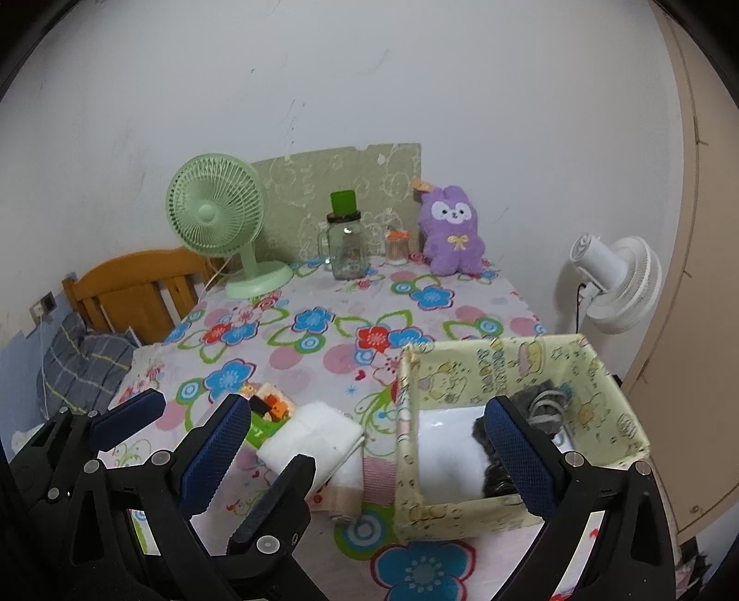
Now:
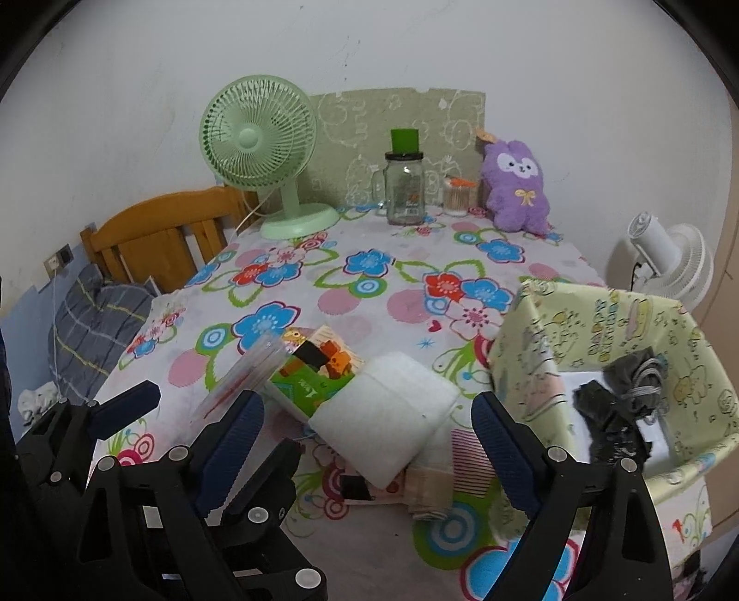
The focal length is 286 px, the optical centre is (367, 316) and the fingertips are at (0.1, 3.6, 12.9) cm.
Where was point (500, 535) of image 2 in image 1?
[402, 536]
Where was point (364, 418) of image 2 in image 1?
[292, 450]
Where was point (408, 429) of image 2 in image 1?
[323, 458]
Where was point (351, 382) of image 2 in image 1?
[285, 424]
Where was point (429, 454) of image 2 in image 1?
[341, 475]
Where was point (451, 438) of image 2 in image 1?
[362, 464]
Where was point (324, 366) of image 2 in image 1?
[267, 413]
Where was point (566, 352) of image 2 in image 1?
[460, 393]
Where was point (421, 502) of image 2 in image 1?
[335, 510]
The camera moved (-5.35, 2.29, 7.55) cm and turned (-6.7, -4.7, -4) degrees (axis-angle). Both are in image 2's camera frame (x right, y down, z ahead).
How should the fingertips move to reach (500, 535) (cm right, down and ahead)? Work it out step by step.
In image 1: (402, 536)
Lens distortion: too large to triangulate
Depth by eye ≈ 12.7 cm
Right of the camera ≈ 8.6 cm
Down from the camera ≈ 14.0 cm
Offset = (right, down, depth) − fingertips = (8.6, 14.0, 12.7) − (0.1, 3.6, 12.9) = (8.5, 10.4, -0.2) cm
Would closing now pinch that exact spot? no
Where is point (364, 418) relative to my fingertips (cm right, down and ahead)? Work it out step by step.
In image 1: (292, 450)
Lens distortion: too large to triangulate
Depth by eye ≈ 17.3 cm
Right of the camera ≈ -0.2 cm
Down from the camera ≈ 6.4 cm
Offset = (right, down, depth) − fingertips = (-0.2, 6.4, 17.3) − (0.1, 3.6, 12.9) = (-0.3, 2.8, 4.4) cm
Would closing now pinch that exact spot? no
